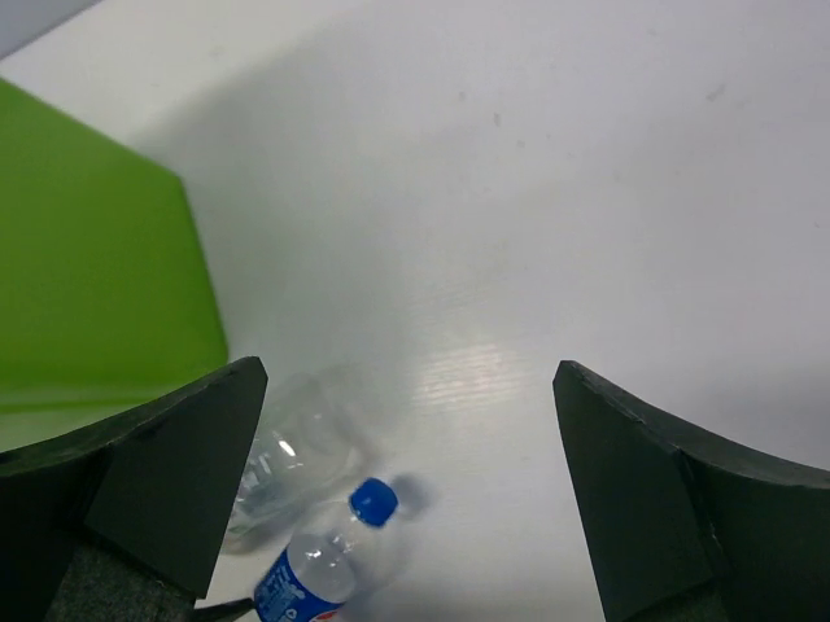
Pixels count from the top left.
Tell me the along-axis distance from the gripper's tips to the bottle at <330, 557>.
1.6 cm
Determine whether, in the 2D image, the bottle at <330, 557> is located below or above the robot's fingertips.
below
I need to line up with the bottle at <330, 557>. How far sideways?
left: 6.5 cm
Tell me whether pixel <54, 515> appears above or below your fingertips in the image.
below
